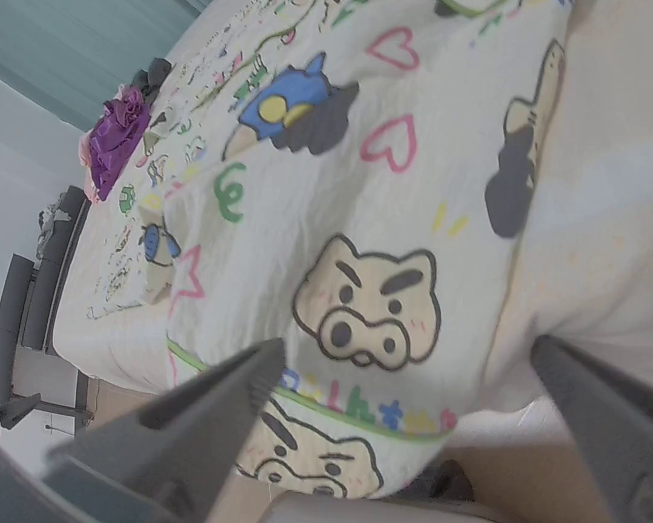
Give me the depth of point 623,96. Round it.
2 inches
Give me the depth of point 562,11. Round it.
2 inches
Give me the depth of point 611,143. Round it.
2 inches
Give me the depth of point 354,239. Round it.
4 inches
